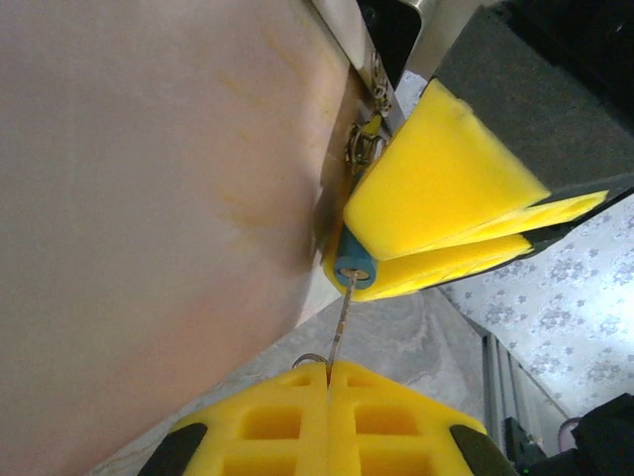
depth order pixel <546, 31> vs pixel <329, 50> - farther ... pixel <546, 31>
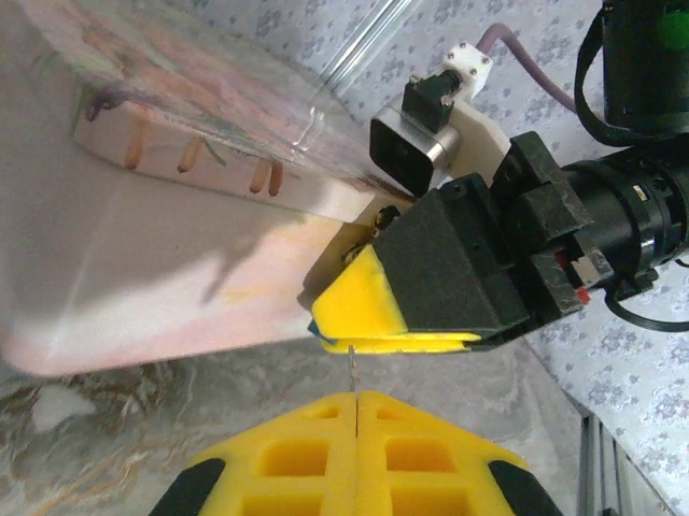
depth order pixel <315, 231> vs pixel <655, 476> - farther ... pixel <655, 476>
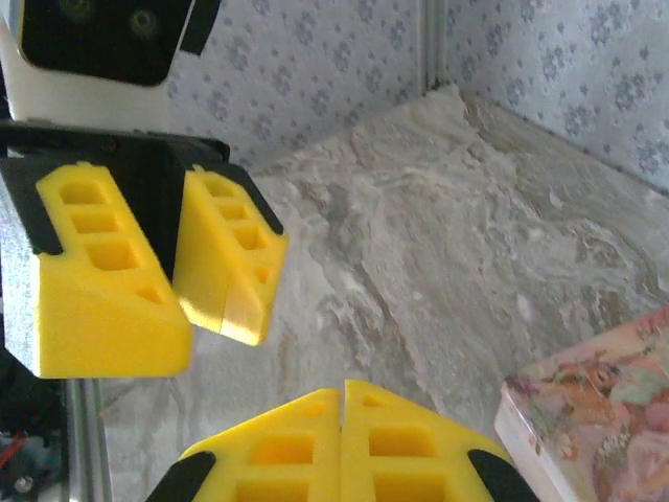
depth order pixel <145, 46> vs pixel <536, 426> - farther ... pixel <536, 426>
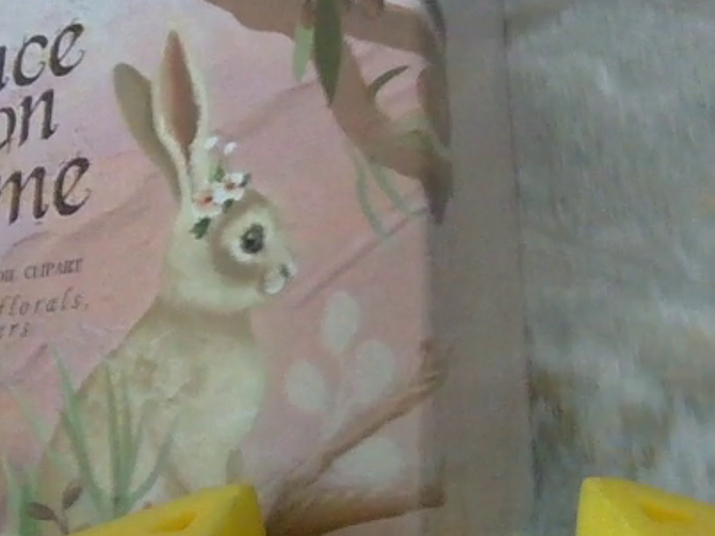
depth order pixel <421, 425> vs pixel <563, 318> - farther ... pixel <563, 318>
